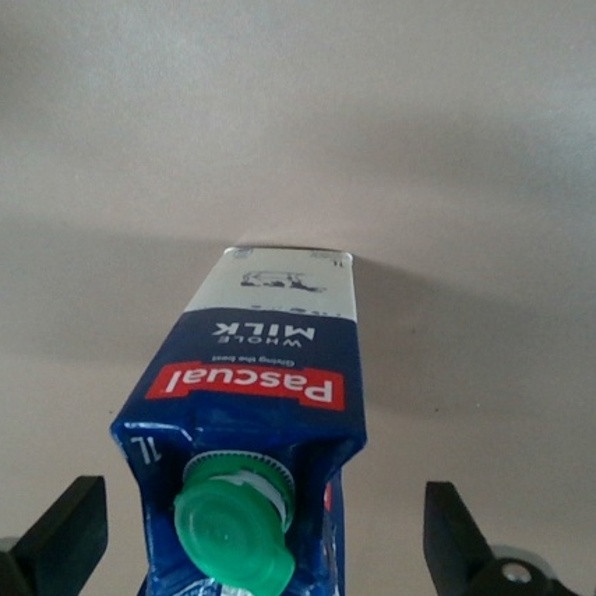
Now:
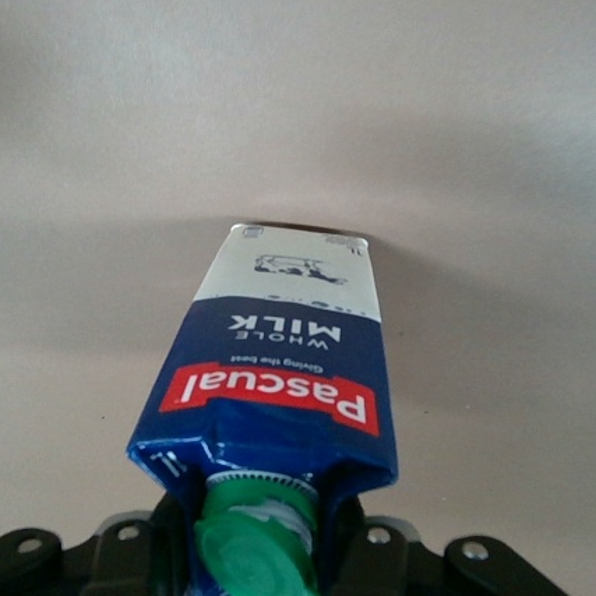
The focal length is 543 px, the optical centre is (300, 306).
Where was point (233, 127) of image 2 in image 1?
[248, 121]
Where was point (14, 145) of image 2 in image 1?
[24, 136]
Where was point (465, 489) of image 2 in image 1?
[473, 486]
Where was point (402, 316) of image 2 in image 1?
[415, 313]
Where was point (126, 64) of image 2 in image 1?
[140, 55]
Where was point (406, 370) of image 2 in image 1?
[417, 368]
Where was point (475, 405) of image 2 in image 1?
[485, 403]
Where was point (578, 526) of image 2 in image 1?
[585, 525]
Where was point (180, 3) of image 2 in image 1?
out of view
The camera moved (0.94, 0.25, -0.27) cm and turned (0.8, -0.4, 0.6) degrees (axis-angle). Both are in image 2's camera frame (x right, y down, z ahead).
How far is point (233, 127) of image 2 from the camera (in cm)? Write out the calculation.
Same point in image 1: (248, 121)
Lens distortion: small
With the camera's turn undone = (248, 121) rotated by (-0.8, 0.4, -0.6) degrees = (250, 130)
Shift in x = 250 - 233 = 17 px
Pixels from centre = 250 - 300 = -50 px
Depth = (focal length × move right - pixels from centre × move ahead) / shift = (543 × 0.94 - (-50) × (-0.27)) / 17 = (510.42 - 13.5) / 17 = 496.92 / 17 = 29.2 cm
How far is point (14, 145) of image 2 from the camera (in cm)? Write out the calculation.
Same point in image 1: (24, 136)
Lens distortion: small
With the camera's turn undone = (24, 136) rotated by (-0.8, 0.4, -0.6) degrees = (28, 148)
Shift in x = 28 - 14 = 14 px
Pixels from centre = 28 - 300 = -272 px
Depth = (focal length × move right - pixels from centre × move ahead) / shift = (543 × 0.94 - (-272) × (-0.27)) / 14 = (510.42 - 73.44) / 14 = 436.98 / 14 = 31.2 cm
